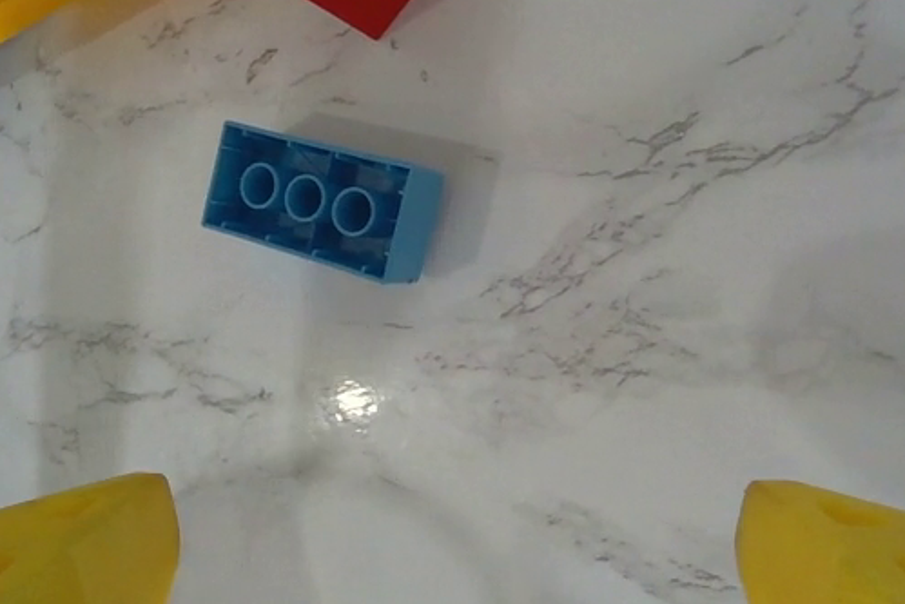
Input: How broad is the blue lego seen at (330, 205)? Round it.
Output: roughly 3 cm
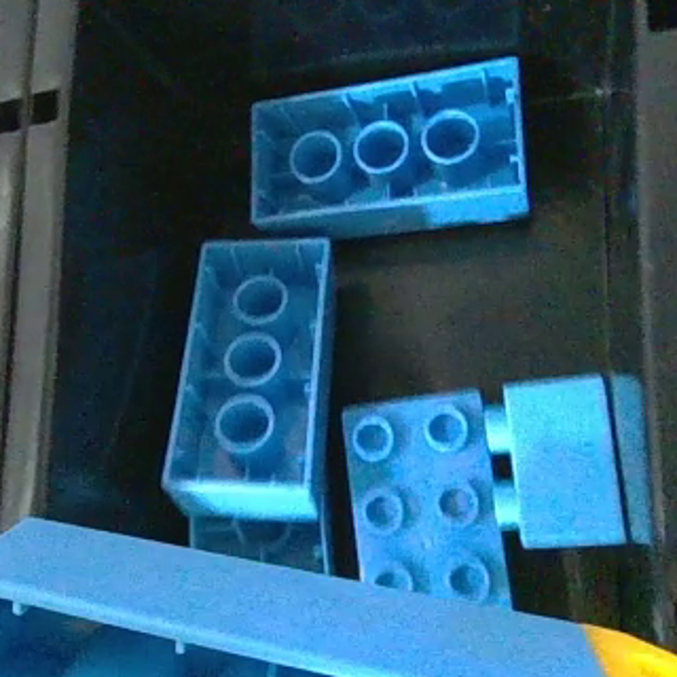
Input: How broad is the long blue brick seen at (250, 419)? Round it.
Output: roughly 3 cm
